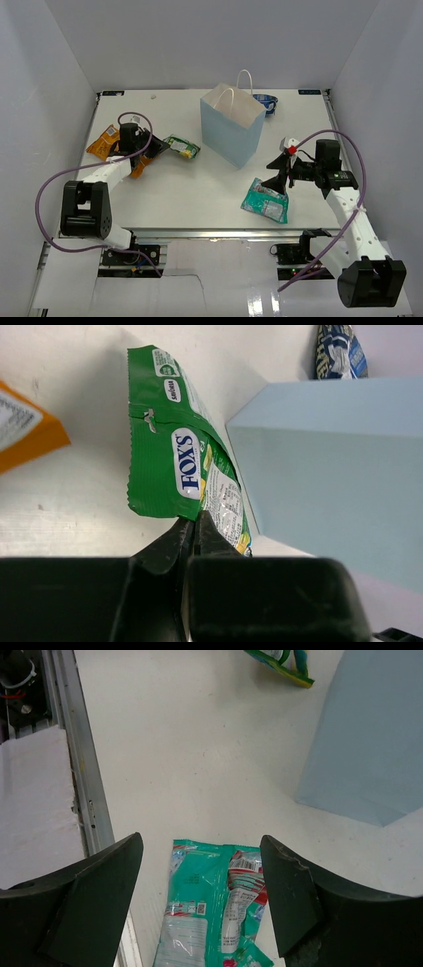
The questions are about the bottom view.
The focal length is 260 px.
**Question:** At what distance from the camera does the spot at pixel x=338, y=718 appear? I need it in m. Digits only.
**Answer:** 0.191

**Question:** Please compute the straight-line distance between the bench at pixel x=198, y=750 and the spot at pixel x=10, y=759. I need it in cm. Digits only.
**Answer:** 31.1

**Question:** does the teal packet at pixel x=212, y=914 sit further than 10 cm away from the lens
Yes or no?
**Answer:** yes

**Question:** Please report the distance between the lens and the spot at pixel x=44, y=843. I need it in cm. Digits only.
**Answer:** 35.4

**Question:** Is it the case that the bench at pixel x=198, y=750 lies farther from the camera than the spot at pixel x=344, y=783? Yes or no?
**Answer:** yes

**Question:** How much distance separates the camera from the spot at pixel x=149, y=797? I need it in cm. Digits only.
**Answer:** 36.5

